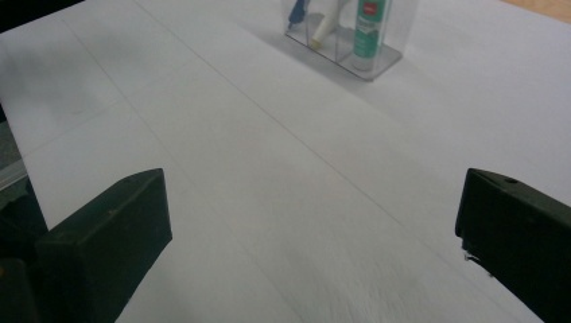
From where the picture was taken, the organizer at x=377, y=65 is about 275 millimeters away.
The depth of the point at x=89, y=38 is 374 millimeters.
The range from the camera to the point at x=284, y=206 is 222 millimeters.
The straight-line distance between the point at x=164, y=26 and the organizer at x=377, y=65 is 275 millimeters.
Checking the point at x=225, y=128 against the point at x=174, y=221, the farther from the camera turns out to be the point at x=225, y=128.
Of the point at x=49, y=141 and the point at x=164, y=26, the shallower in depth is the point at x=49, y=141.
